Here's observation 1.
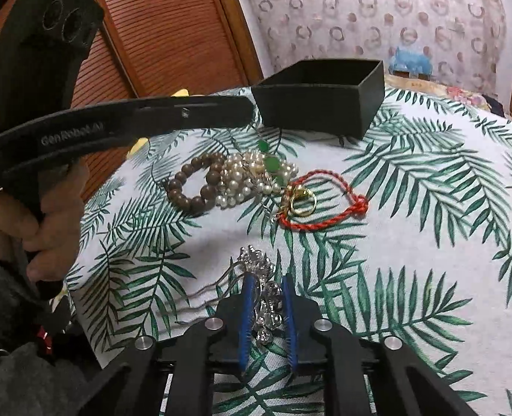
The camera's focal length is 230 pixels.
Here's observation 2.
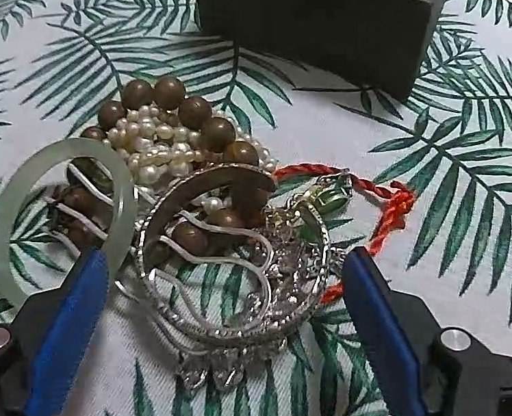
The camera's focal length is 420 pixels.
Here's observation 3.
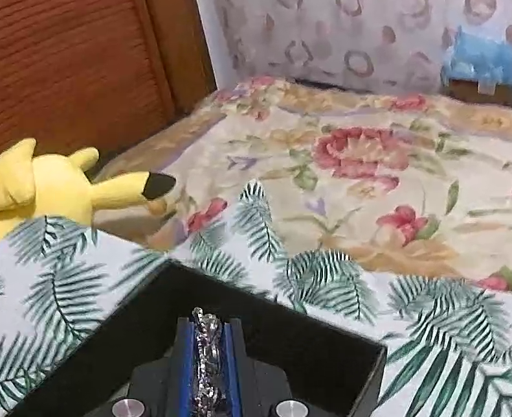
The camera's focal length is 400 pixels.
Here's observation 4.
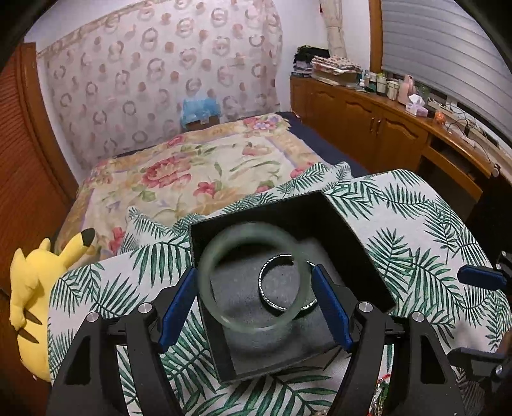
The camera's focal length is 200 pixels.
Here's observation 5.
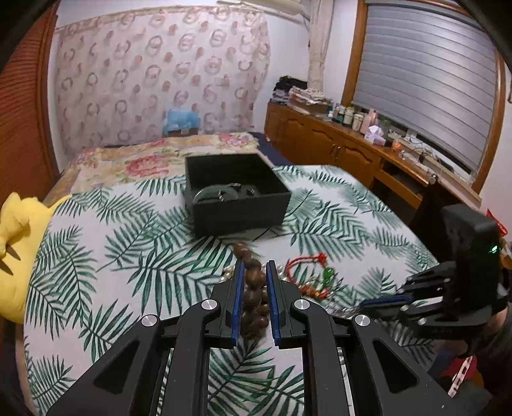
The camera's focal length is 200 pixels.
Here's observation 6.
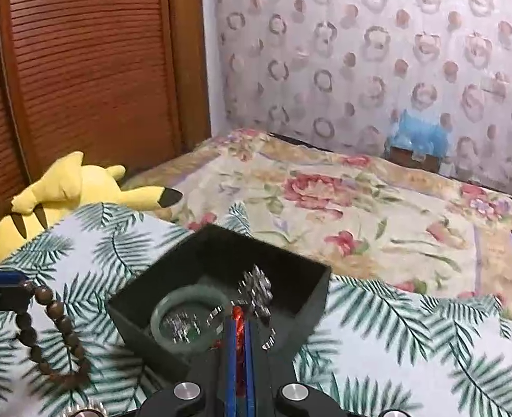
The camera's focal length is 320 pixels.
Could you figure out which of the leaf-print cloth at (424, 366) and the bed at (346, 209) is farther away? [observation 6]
The bed.
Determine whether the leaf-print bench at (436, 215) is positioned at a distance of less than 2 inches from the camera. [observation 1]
No.
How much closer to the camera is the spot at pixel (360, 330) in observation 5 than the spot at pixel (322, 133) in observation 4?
62.1 inches.
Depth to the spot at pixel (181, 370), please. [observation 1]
Around 2.1 inches.
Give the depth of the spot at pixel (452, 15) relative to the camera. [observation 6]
Around 52.1 inches.
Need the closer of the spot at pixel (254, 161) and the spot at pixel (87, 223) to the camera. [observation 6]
The spot at pixel (87, 223).
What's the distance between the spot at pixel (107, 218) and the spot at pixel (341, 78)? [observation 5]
Around 85.8 inches.
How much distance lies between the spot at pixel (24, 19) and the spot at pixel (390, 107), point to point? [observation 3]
Around 41.5 inches.
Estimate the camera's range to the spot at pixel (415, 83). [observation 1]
Around 35.5 inches.
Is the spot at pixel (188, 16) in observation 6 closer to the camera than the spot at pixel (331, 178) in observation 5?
No.
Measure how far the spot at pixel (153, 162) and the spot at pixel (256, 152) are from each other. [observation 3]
Around 10.7 inches.
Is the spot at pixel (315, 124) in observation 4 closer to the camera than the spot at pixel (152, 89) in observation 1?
No.
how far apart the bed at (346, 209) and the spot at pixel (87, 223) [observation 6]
Around 30.7 inches.
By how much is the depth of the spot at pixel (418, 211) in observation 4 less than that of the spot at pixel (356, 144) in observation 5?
38.4 inches.
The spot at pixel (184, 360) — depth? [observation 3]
Around 3.8 inches.
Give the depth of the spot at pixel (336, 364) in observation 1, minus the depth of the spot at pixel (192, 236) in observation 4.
-4.0 inches.
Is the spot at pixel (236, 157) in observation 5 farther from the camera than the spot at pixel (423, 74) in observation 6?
No.
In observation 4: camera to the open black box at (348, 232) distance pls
Around 5.9 inches.
